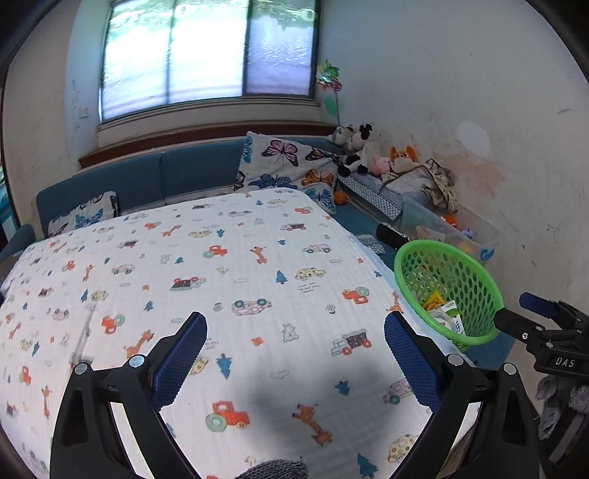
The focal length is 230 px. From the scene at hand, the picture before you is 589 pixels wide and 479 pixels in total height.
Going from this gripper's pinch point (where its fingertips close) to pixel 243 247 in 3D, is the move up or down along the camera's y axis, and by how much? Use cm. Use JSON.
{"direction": "up", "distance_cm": 4.1}

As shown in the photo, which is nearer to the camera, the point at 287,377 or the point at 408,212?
the point at 287,377

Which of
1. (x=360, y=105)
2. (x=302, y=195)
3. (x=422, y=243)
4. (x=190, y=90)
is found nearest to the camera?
(x=422, y=243)

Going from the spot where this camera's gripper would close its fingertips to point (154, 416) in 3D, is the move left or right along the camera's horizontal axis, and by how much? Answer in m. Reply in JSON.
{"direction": "left", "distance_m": 0.038}

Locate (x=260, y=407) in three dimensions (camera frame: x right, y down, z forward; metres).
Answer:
(-0.034, 0.159, 0.189)

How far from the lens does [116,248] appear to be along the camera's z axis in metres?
0.382

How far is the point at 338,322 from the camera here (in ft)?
0.941

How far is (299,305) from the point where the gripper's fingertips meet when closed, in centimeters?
18.2

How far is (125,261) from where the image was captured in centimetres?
35.2

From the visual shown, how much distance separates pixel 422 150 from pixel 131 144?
5.972 ft

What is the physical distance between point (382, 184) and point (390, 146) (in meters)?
0.314

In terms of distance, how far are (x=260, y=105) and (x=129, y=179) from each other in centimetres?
126.3

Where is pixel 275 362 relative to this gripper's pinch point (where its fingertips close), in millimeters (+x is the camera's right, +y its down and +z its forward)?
(-20, 92, 105)

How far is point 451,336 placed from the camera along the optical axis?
0.842ft

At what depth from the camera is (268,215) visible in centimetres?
51.8

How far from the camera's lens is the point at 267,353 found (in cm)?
24.5

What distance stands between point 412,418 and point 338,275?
247 millimetres

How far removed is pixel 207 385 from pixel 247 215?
1.262ft

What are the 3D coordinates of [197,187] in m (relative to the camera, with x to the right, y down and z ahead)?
(-0.556, -0.365, 1.191)

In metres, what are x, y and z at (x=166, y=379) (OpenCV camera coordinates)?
(-0.047, 0.047, 0.064)

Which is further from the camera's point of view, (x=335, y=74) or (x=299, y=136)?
(x=299, y=136)

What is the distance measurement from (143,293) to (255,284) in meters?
0.184

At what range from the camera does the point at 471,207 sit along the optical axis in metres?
0.804

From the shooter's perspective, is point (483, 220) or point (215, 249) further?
point (483, 220)

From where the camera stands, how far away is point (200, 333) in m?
0.101

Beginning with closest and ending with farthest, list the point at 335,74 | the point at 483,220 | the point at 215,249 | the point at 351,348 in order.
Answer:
the point at 351,348 < the point at 215,249 < the point at 483,220 < the point at 335,74

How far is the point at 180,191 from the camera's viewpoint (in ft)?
3.824
